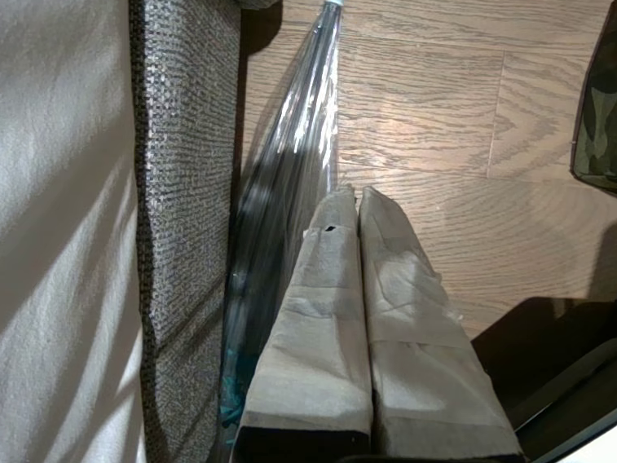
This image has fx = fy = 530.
Of the surface at (x=224, y=249) and the surface at (x=174, y=132), nearest the camera position is the surface at (x=174, y=132).
As far as I can tell, the surface at (x=29, y=256) is 0.159 m from the camera.
From the lens, the surface at (x=214, y=5) is about 0.336 m away.
